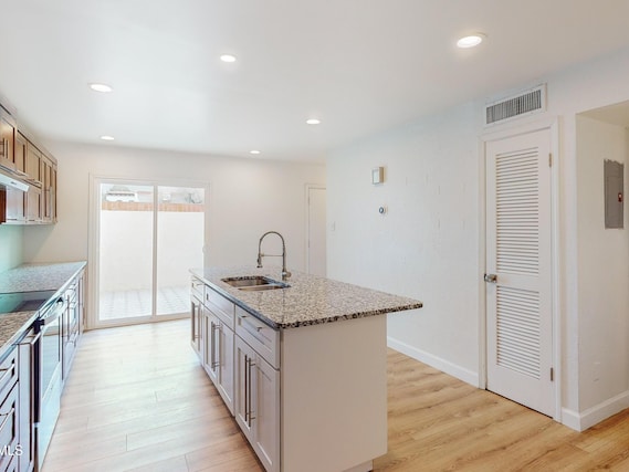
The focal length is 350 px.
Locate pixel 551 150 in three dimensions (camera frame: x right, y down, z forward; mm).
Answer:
(1665, -601, 2575)

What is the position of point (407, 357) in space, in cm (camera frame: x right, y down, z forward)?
(98, 129, 379)

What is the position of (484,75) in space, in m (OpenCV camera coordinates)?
(1.23, -1.17, 2.63)

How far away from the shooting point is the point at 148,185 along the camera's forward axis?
16.3 ft

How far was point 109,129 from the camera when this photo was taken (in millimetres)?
3964

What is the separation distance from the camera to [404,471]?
2.01 m

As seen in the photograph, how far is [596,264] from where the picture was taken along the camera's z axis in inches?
100

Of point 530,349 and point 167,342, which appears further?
point 167,342

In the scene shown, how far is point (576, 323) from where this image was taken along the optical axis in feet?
8.12

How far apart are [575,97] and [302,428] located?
272cm

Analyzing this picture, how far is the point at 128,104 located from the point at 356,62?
2.10 m

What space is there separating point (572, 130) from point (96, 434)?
149 inches

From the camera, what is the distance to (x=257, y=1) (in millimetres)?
1744

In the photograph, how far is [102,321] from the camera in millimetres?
4710

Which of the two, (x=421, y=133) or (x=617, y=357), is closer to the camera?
(x=617, y=357)

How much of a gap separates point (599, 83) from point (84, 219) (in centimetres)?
543

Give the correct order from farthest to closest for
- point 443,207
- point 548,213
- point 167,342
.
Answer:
point 167,342 > point 443,207 > point 548,213

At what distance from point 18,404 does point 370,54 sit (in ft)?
8.86

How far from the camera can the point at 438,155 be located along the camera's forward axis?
3469mm

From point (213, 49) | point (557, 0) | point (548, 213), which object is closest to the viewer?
point (557, 0)

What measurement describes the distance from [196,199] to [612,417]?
5.15m

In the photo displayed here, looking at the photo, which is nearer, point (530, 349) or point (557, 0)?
point (557, 0)

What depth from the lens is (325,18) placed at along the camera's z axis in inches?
74.5
